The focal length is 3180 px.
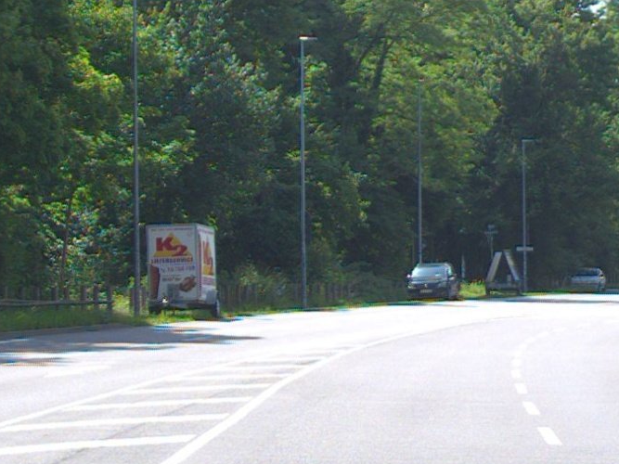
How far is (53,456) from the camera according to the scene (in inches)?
957

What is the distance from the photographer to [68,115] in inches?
2923

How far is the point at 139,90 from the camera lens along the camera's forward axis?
76.1 meters

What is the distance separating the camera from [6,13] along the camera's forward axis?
69.0 m
